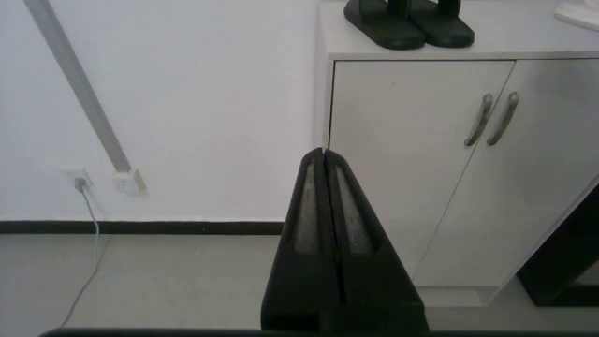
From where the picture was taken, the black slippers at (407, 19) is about 48.9 centimeters away.
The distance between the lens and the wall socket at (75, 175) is 93.9 centimeters.
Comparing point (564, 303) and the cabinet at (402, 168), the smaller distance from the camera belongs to the cabinet at (402, 168).
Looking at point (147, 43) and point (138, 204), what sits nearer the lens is point (147, 43).
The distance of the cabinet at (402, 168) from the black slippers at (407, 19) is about 25.1 centimeters.
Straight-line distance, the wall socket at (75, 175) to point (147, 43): 52.4 centimeters.
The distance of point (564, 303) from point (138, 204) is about 142.4 centimeters.
